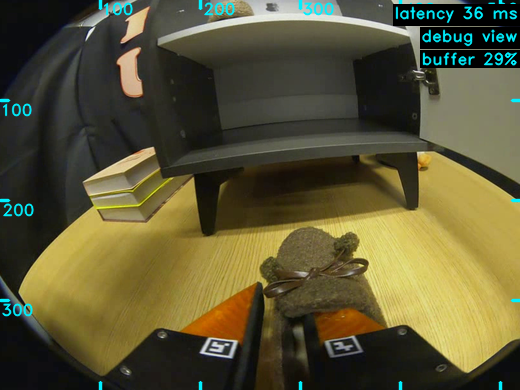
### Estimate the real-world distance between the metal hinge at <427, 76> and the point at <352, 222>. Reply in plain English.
Just about 238 millimetres.

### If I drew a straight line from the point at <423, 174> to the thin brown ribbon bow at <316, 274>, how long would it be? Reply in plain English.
About 380 millimetres apart.

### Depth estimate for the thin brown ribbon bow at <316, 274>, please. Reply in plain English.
I'd say 119 millimetres.

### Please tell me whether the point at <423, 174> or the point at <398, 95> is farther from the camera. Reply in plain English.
My answer is the point at <423, 174>.

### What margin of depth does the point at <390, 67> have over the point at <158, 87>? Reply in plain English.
The gap is 36 millimetres.

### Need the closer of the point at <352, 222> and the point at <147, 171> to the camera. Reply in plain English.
It looks like the point at <352, 222> is nearer.

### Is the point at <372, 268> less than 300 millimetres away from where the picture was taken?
yep

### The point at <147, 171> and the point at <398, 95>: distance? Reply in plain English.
About 447 millimetres apart.

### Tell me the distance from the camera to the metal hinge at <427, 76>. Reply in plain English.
Depth: 141 millimetres.

